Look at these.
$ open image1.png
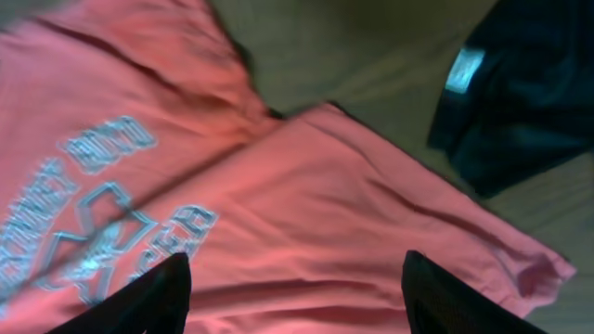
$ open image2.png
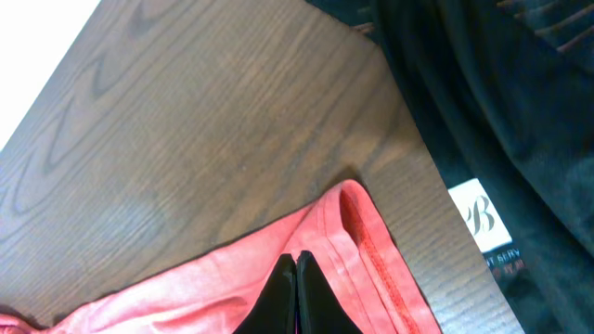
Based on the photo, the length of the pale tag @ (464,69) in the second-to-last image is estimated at 2 inches.
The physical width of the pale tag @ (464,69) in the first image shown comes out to 1 inch.
